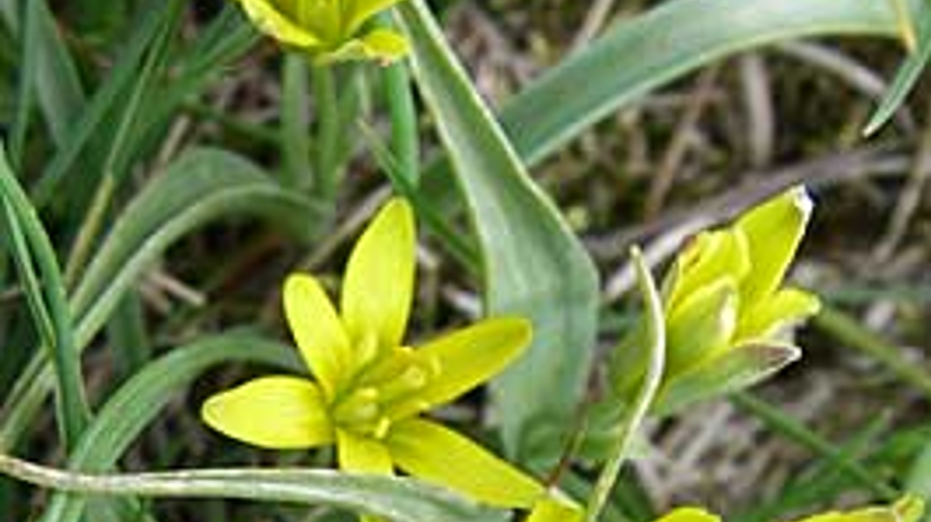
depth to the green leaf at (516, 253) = 12.2 inches
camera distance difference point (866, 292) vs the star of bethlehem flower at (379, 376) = 3.0 inches
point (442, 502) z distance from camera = 11.6 inches
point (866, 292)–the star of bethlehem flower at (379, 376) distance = 3.5 inches
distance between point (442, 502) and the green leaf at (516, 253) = 1.1 inches
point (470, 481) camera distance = 11.6 inches
